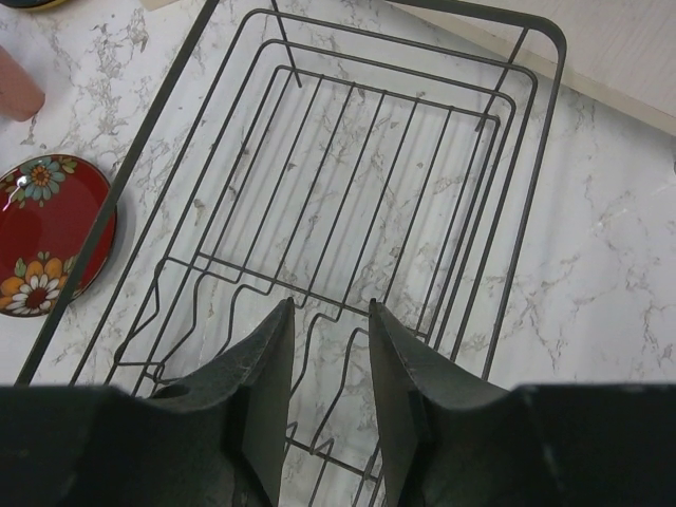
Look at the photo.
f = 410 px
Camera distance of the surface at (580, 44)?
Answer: 0.304 m
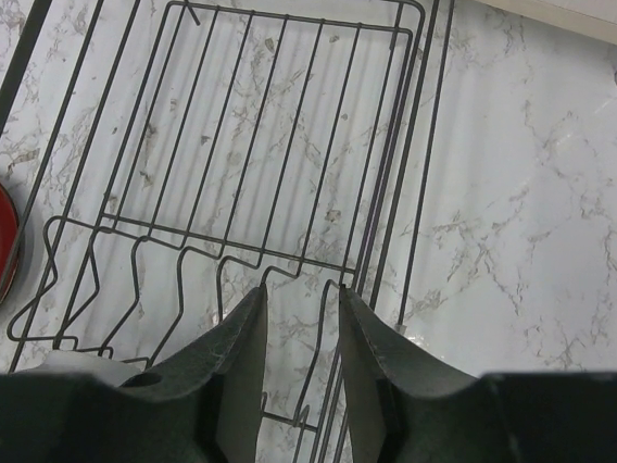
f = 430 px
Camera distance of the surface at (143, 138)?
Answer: 0.366 m
